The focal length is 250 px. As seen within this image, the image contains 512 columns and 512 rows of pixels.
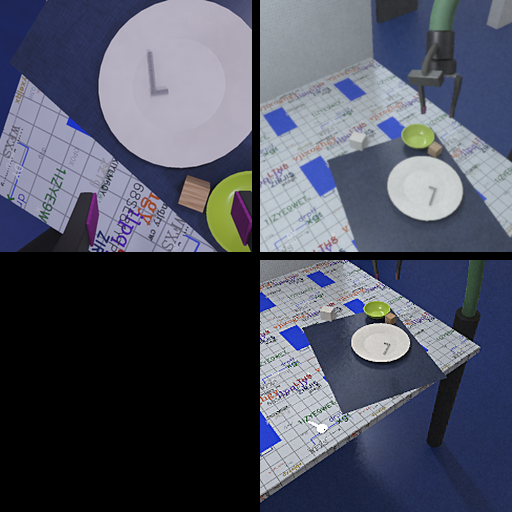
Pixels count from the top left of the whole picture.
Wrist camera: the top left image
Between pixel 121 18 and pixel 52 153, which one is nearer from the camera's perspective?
pixel 121 18

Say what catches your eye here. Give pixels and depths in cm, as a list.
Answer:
- plate (195,77): 29.2 cm
- hex key (153,77): 30.3 cm
- cube (194,193): 27.5 cm

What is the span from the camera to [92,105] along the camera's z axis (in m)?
0.340

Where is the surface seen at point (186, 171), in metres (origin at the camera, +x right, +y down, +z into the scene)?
(0.074, 0.056, 0.305)

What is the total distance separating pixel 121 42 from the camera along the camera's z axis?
1.015 ft

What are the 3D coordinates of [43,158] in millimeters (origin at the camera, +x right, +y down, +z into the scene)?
(-119, 48, 369)

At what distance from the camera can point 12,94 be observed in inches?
56.71

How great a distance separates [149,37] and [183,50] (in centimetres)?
4.3

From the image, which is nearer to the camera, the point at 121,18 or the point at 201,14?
the point at 201,14

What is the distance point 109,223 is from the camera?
0.341 meters

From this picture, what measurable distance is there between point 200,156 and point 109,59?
161 millimetres

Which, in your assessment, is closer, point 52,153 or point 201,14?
point 201,14

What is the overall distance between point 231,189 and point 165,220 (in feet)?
0.303

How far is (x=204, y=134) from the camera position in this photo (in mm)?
287

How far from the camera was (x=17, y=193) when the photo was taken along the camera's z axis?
0.387 metres

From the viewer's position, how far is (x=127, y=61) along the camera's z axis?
312 mm

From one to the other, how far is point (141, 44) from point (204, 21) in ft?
0.253

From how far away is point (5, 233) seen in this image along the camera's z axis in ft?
4.933
